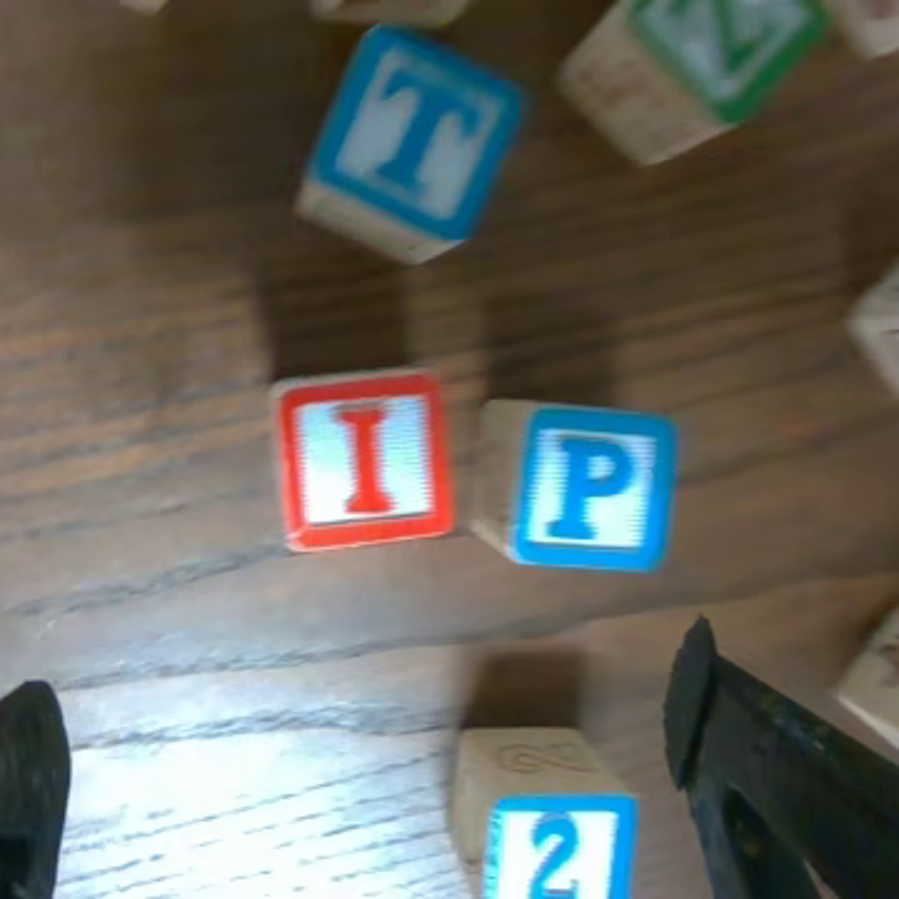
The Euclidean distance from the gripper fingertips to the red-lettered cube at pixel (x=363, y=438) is 6.2 cm.
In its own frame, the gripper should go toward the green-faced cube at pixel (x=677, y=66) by 5.9 cm right and 7.3 cm up.
